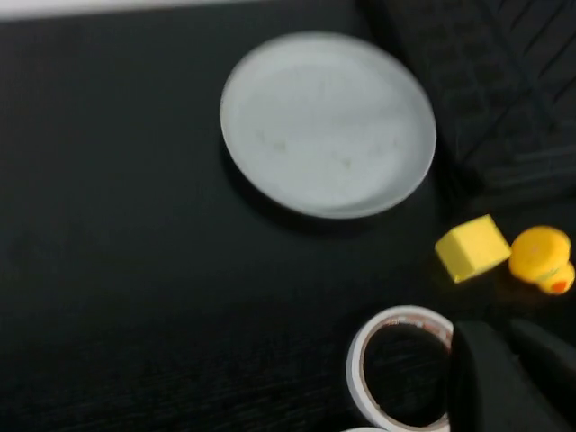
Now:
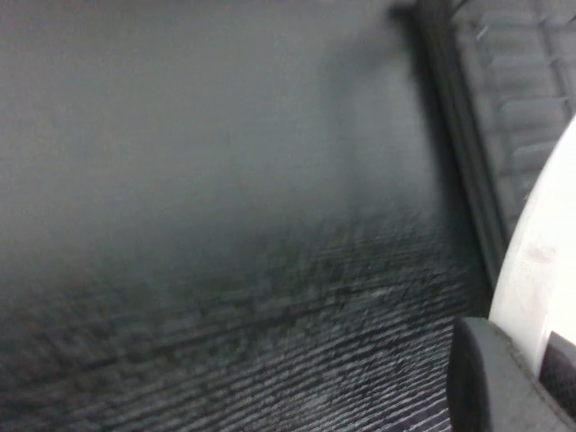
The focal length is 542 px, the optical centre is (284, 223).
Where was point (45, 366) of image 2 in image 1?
[132, 172]
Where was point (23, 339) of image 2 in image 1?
[122, 159]
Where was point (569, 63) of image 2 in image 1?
out of view
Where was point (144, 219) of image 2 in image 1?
[186, 106]
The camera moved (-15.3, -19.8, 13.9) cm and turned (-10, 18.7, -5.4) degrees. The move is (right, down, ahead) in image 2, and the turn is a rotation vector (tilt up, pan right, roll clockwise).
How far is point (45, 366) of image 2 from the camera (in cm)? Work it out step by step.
Match in image 1: (132, 172)
Lens distortion: small
Corrected for the turn = (132, 172) rotated by (10, -18.7, 5.4) degrees = (-86, 29)
Parallax in y = 29 − 366 = -337 px
Pixels from centre = 29 − 223 = -194 px
Depth = (focal length × move down − pixels from centre × move ahead) / parallax = (542 × (-19.8) − (-194) × 13.9) / (-337) = (-10731.6 − (-2696.6)) / (-337) = -8035 / (-337) = 23.8 cm
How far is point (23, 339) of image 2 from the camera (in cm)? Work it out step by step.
Match in image 1: (122, 159)
Lens distortion: small
Corrected for the turn = (122, 159) rotated by (10, -18.7, 5.4) degrees = (-100, 10)
Parallax in y = 10 − 339 = -329 px
Pixels from centre = 10 − 223 = -213 px
Depth = (focal length × move down − pixels from centre × move ahead) / parallax = (542 × (-19.8) − (-213) × 13.9) / (-329) = (-10731.6 − (-2960.7)) / (-329) = -7770.9 / (-329) = 23.6 cm
